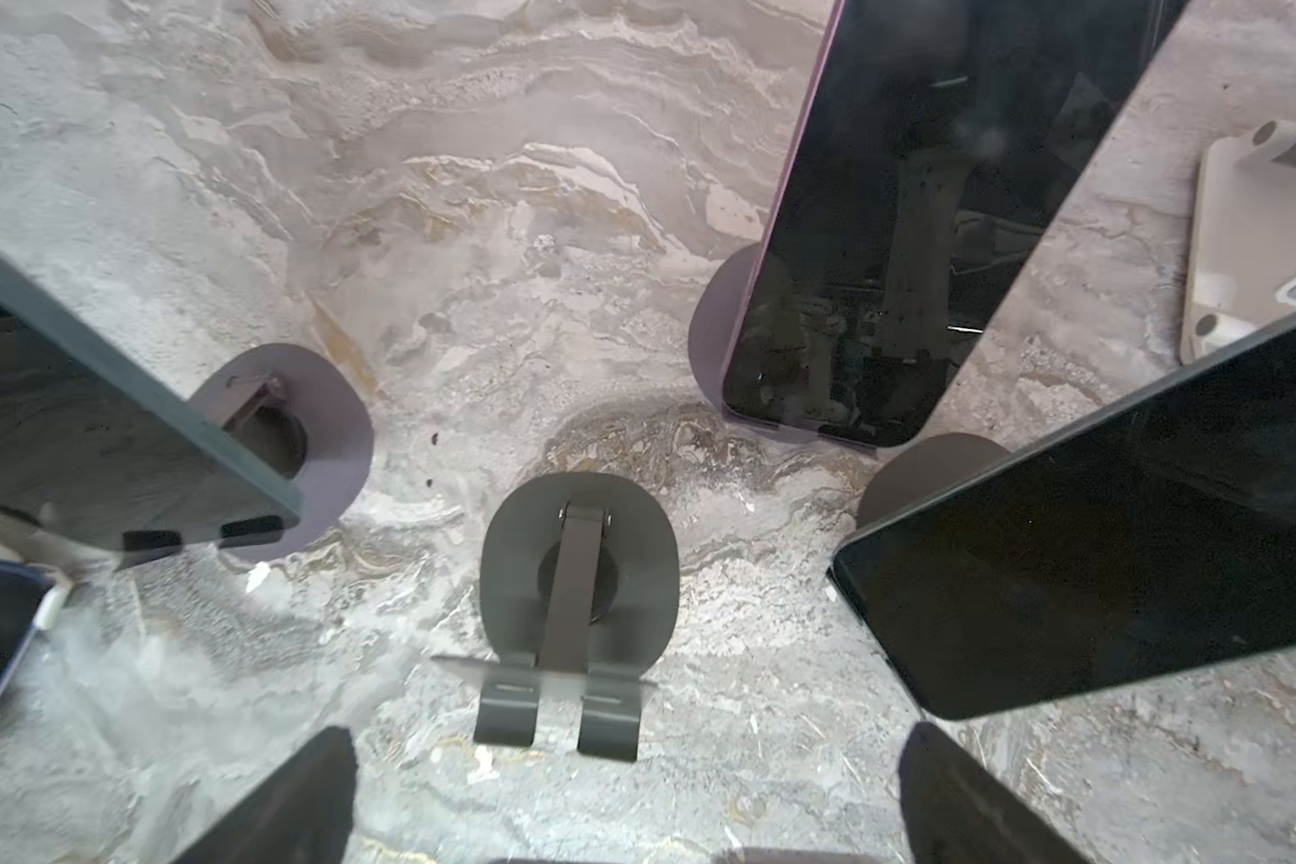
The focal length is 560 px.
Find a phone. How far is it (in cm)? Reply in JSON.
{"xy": [1248, 512], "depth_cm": 14.2}
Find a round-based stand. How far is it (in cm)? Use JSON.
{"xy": [910, 473], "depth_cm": 24.1}
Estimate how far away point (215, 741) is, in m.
0.226
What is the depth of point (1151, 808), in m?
0.222
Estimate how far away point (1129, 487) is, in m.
0.154
